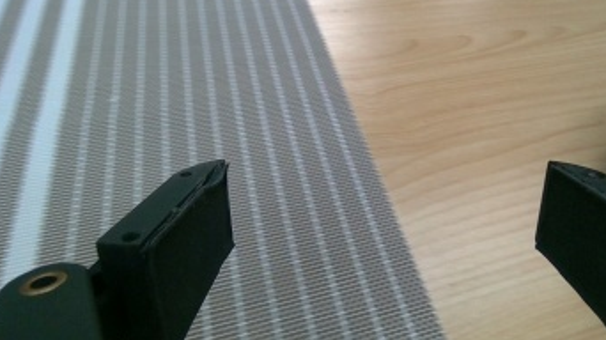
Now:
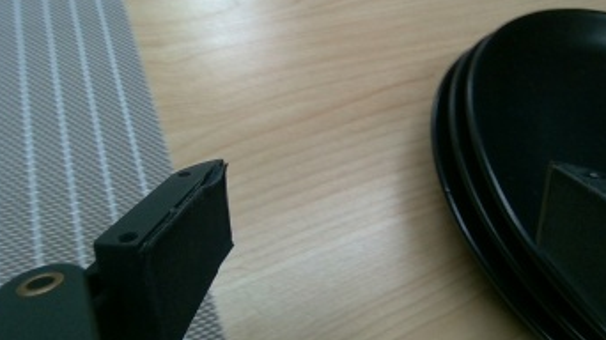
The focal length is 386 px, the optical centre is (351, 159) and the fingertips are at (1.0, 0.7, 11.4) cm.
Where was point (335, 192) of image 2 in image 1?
[526, 227]
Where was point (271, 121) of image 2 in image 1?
[461, 155]
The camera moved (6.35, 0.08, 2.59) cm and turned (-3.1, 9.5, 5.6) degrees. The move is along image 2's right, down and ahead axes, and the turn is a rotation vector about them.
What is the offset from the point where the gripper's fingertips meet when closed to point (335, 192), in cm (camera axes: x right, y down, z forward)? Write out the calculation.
Match in image 1: (526, 227)
Lens distortion: small
With the camera's turn undone = (526, 227) rotated by (3.1, -9.5, -5.6) degrees = (457, 189)
Disparity in x = 457 - 335 = 122 px
Pixels from centre = 457 - 351 = 106 px
Depth = (focal length · move right - pixels from centre · move ahead) / disparity = (386 · 6.35 - 106 · 2.59) / 122 = (2451.1 - 274.54) / 122 = 2176.56 / 122 = 17.8 cm
Right of the camera = (x - centre x) · depth / focal length = (335 - 351) · 17.8 / 386 = -0.7 cm
Down from the camera = (y - centre y) · depth / focal length = (192 - 159) · 17.8 / 386 = 1.5 cm
Offset = (right, down, depth) - fingertips = (-0.7, 1.5, 17.8) - (1.0, 0.7, 11.4) = (-1.7, 0.8, 6.4) cm
Is that point where the fingertips would close? no
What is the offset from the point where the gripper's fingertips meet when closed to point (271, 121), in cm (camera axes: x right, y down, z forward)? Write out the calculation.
Match in image 1: (461, 155)
Lens distortion: small
With the camera's turn undone = (461, 155) rotated by (3.1, -9.5, -5.6) degrees = (393, 127)
Disparity in x = 393 - 271 = 122 px
Pixels from centre = 393 - 351 = 42 px
Depth = (focal length · move right - pixels from centre · move ahead) / disparity = (386 · 6.35 - 42 · 2.59) / 122 = (2451.1 - 108.78) / 122 = 2342.32 / 122 = 19.2 cm
Right of the camera = (x - centre x) · depth / focal length = (271 - 351) · 19.2 / 386 = -4.0 cm
Down from the camera = (y - centre y) · depth / focal length = (121 - 159) · 19.2 / 386 = -1.9 cm
Offset = (right, down, depth) - fingertips = (-4.0, -1.9, 19.2) - (1.0, 0.7, 11.4) = (-5.0, -2.6, 7.8) cm
Is that point where the fingertips would close? no
